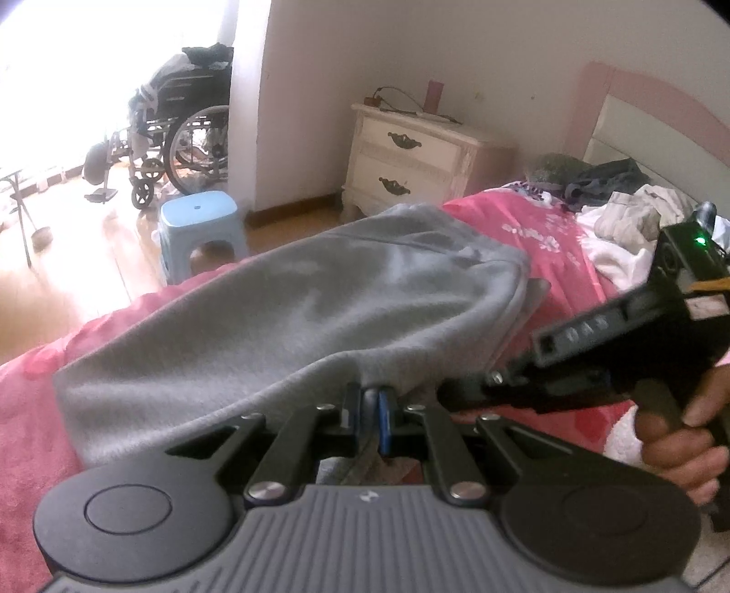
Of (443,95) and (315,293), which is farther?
(443,95)

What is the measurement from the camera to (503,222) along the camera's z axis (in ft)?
1.939

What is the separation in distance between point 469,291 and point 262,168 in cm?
118.2

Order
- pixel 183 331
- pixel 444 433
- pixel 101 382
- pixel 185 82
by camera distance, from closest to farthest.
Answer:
1. pixel 444 433
2. pixel 101 382
3. pixel 183 331
4. pixel 185 82

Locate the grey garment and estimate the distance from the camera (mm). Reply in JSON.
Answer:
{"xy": [297, 319], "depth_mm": 273}

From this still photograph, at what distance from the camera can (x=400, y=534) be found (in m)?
0.049

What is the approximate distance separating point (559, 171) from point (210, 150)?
5.045 feet

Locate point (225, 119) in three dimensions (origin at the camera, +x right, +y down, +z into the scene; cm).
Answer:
(-66.6, -91.5, 130.1)

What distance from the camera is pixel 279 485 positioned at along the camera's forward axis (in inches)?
2.41

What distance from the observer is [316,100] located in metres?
1.153

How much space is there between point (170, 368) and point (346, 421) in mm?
175

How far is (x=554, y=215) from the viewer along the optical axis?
701 millimetres

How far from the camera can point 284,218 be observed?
1.448 meters

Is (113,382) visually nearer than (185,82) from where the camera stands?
Yes

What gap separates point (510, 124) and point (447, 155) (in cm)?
41.1

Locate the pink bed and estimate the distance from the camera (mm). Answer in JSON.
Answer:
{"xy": [561, 256], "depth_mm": 539}

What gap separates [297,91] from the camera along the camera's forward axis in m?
1.085

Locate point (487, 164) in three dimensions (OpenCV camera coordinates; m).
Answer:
(0.402, -0.516, 1.038)

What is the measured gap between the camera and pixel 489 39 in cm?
99.2
